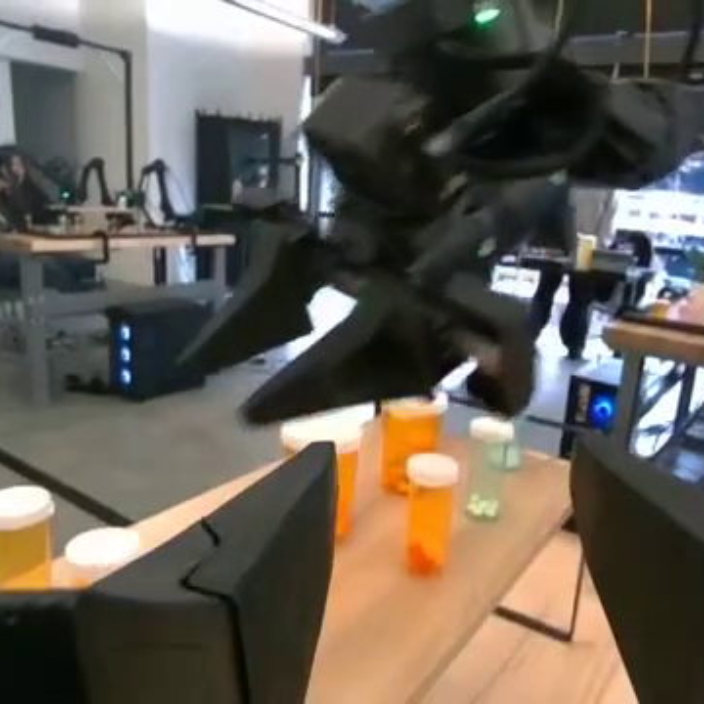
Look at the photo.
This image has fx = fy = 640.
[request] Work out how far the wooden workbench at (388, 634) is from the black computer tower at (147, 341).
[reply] 320.9 cm
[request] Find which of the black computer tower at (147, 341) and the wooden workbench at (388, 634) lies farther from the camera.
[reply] the black computer tower
